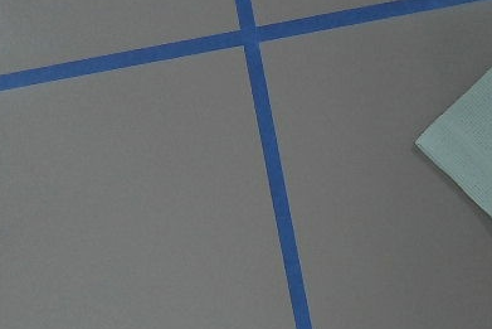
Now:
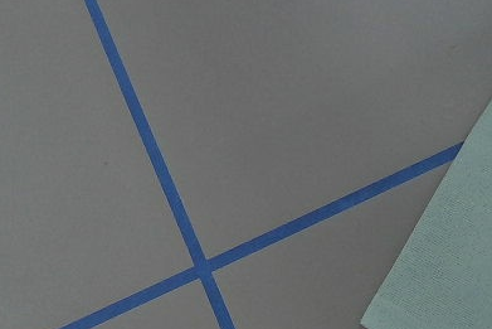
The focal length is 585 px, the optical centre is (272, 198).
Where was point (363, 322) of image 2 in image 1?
[418, 141]
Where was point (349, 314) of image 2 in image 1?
[404, 129]
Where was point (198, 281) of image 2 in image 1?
[241, 48]
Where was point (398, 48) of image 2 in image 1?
out of view
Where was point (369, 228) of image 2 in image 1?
[455, 38]
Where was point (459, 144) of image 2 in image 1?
out of view
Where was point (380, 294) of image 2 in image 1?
[446, 116]
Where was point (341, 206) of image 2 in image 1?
[430, 2]
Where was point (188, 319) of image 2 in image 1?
[219, 89]
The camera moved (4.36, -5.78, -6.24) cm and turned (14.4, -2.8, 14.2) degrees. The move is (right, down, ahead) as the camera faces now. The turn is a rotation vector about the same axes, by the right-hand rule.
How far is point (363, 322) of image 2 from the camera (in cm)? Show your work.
In image 1: (418, 141)
Lens distortion: small
Without the rotation = (418, 141) rotated by (-14.4, 2.8, -14.2) degrees = (448, 249)
Parallax in x = 448 - 363 = 85 px
Pixels from centre = 448 - 272 = 176 px
Depth = (focal length * move right - pixels from centre * move ahead) / parallax = (585 * 4.36 - 176 * (-6.24)) / 85 = (2550.6 - (-1098.24)) / 85 = 3648.84 / 85 = 42.9 cm
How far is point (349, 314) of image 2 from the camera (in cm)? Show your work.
In image 1: (404, 129)
Lens distortion: small
Without the rotation = (404, 129) rotated by (-14.4, 2.8, -14.2) degrees = (431, 241)
Parallax in x = 431 - 349 = 82 px
Pixels from centre = 431 - 272 = 159 px
Depth = (focal length * move right - pixels from centre * move ahead) / parallax = (585 * 4.36 - 159 * (-6.24)) / 82 = (2550.6 - (-992.16)) / 82 = 3542.76 / 82 = 43.2 cm
